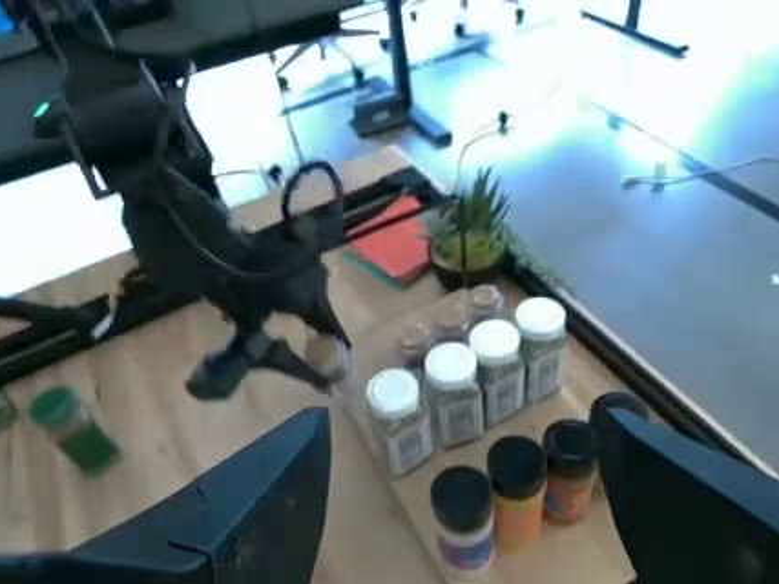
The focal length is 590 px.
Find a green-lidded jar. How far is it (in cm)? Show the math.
Position in the image: (59, 411)
Opposite edges: (58, 444), (91, 414)
Span in pixels = √((91 - 58)² + (444 - 414)²) = 45 px
Actual span ≈ 4.4 cm
Distance from the camera = focal length · actual span / span in pixels = 590 · 4.4 / 45 = 57.7 cm
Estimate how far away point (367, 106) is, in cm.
283.2
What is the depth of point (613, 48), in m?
3.09
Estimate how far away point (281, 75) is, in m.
3.26
